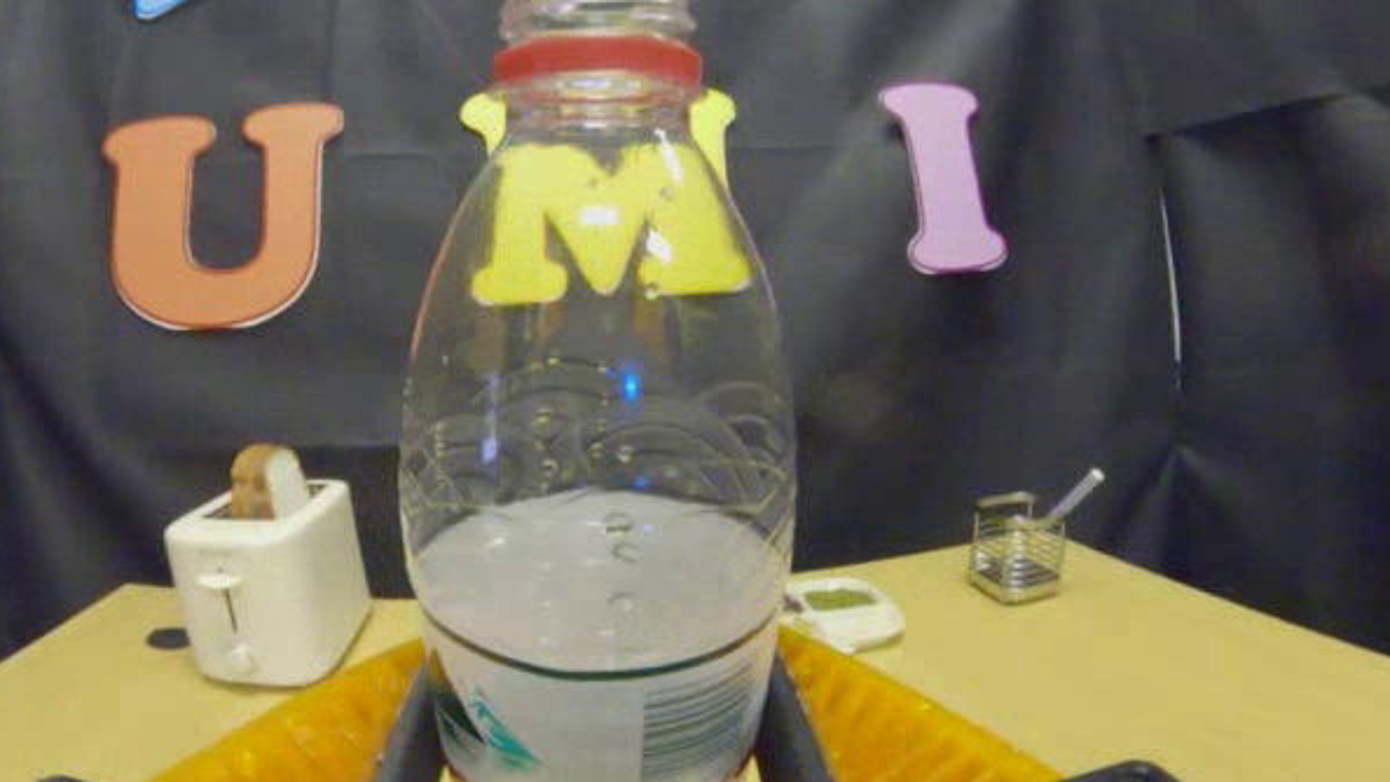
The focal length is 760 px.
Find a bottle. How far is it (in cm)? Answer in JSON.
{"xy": [595, 385], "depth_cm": 9.6}
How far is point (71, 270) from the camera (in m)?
0.752
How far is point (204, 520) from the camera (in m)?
0.544
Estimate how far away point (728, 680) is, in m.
0.101
